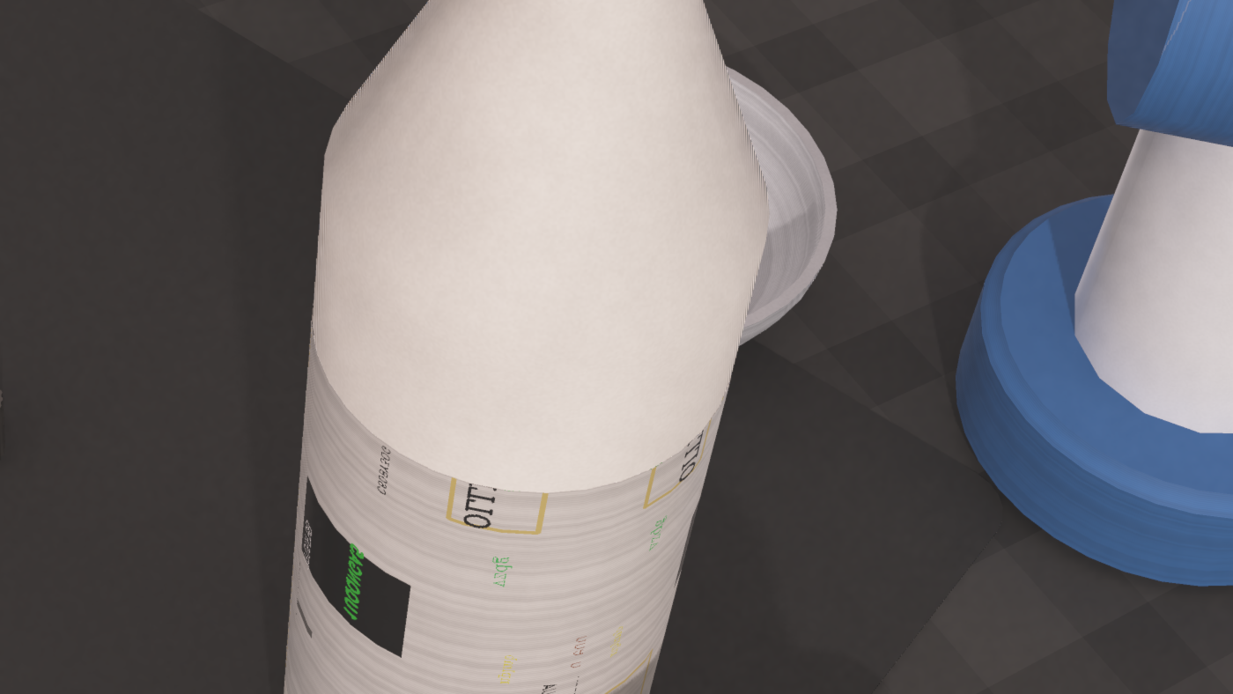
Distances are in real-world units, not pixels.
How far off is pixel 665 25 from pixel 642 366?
5.9cm

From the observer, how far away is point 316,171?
70.4cm

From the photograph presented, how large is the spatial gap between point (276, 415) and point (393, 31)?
0.145 meters

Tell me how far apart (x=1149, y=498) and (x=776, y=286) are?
113 millimetres

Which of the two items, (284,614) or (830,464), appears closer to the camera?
(284,614)

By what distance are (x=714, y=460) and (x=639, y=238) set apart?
0.243 meters

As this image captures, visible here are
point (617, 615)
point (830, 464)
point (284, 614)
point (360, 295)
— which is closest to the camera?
point (360, 295)

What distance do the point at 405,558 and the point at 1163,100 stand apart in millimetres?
194

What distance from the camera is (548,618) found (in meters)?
0.480

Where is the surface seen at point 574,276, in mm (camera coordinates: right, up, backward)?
(-7, 11, -419)

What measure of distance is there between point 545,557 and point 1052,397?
0.692ft

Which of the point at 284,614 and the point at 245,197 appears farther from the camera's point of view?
the point at 245,197

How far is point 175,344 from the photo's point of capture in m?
0.658

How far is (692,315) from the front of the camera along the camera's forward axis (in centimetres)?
43.2

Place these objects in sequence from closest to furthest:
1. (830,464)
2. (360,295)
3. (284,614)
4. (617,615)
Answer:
1. (360,295)
2. (617,615)
3. (284,614)
4. (830,464)

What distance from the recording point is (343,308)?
0.444 metres

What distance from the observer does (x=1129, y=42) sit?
22.87 inches

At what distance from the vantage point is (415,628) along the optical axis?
48.5 centimetres

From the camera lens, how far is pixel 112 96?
71.2 cm

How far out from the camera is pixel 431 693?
49.8 cm

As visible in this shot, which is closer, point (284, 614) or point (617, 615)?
point (617, 615)

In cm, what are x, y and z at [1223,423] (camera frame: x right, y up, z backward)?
(14.6, -1.8, -63.6)

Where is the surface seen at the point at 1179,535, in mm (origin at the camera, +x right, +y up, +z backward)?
(134, -45, -633)
